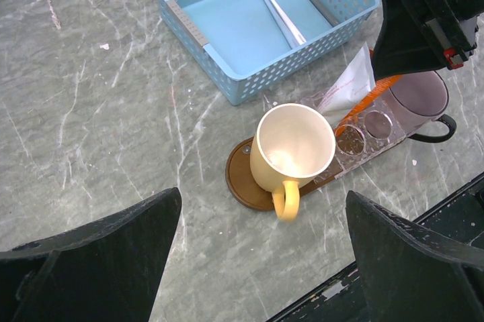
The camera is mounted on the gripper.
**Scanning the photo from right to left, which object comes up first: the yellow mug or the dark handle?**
the dark handle

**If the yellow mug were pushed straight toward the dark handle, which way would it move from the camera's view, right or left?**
right

